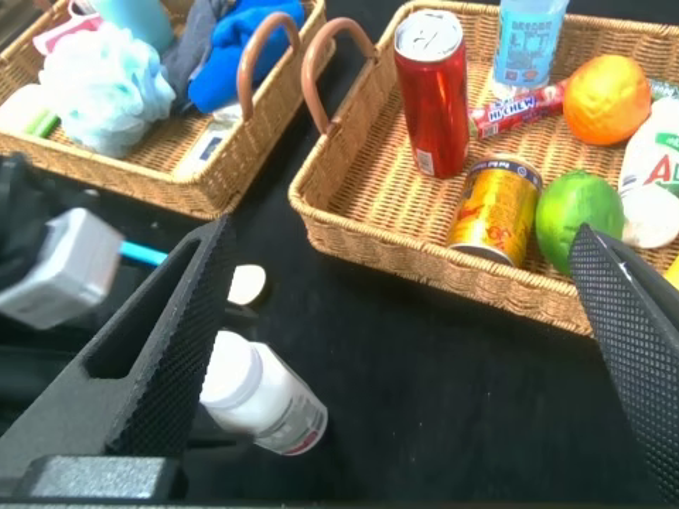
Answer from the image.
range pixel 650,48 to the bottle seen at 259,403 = 19 inches
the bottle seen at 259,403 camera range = 10 inches
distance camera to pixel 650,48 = 17 inches
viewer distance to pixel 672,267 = 13 inches
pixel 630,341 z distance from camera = 4 inches
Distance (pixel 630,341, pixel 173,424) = 4 inches
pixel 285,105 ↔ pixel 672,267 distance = 16 inches
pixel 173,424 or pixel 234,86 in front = Pixel 173,424
